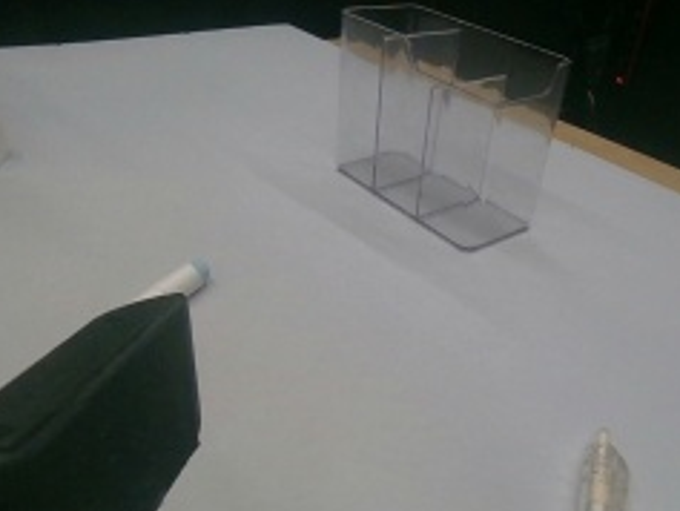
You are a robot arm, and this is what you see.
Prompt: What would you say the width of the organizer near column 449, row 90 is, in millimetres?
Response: approx. 131 millimetres

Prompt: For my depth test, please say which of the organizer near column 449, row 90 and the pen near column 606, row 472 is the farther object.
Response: the organizer

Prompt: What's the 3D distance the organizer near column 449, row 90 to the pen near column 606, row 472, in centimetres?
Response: approx. 19.9 centimetres

